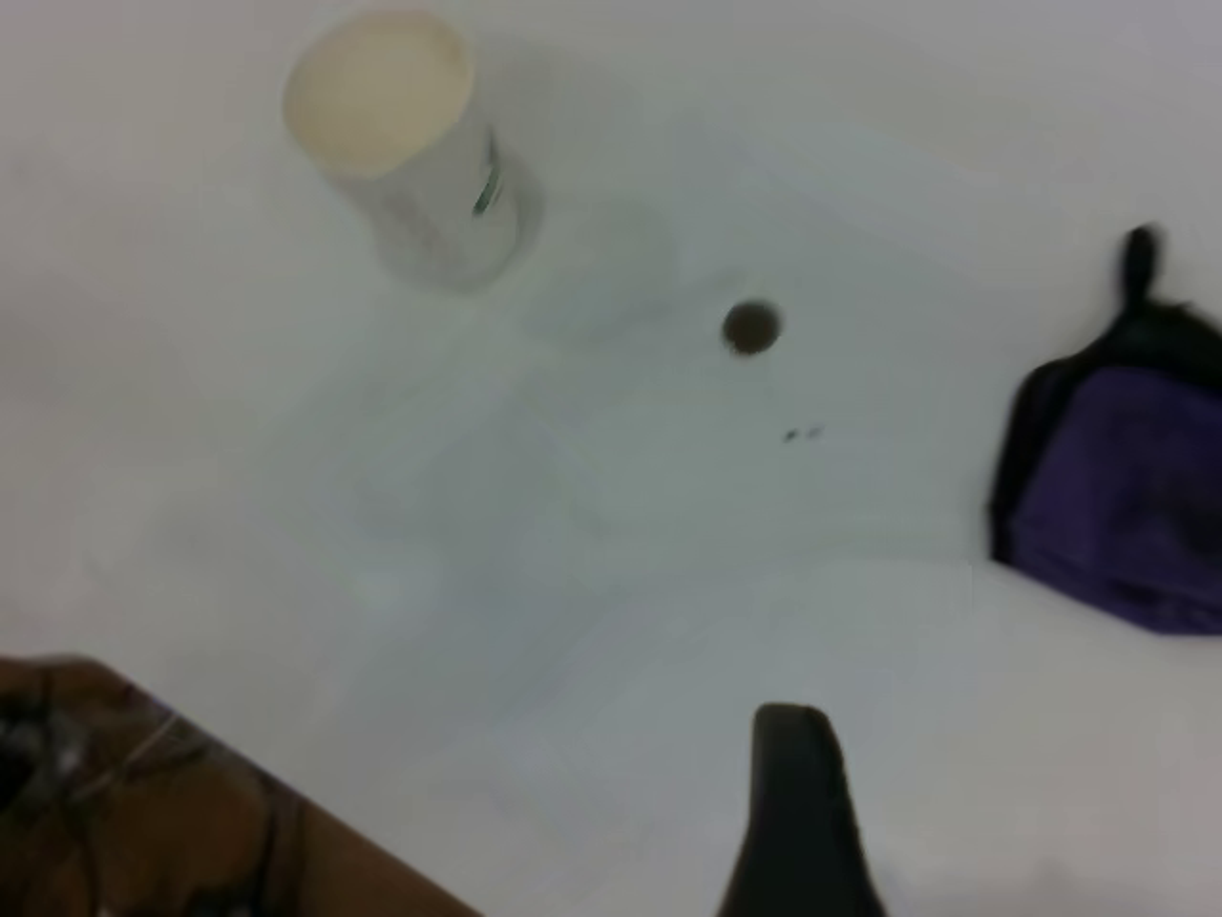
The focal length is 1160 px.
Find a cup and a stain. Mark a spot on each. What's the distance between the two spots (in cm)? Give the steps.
Cup: pixel (411, 144), depth ≈ 50.8 cm
Stain: pixel (749, 325), depth ≈ 55.2 cm
Difference in the image plane ≈ 17.0 cm
Depth difference = 55.2 − 50.8 = 4.4 cm
Distance = √(difference in the image plane² + depth difference²) = √(17.0² + 4.4²) = 17.6 cm
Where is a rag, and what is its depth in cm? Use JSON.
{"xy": [1117, 488], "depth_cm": 46.5}
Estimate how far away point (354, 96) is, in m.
0.519
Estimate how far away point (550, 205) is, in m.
0.603
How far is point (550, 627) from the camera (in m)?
0.514
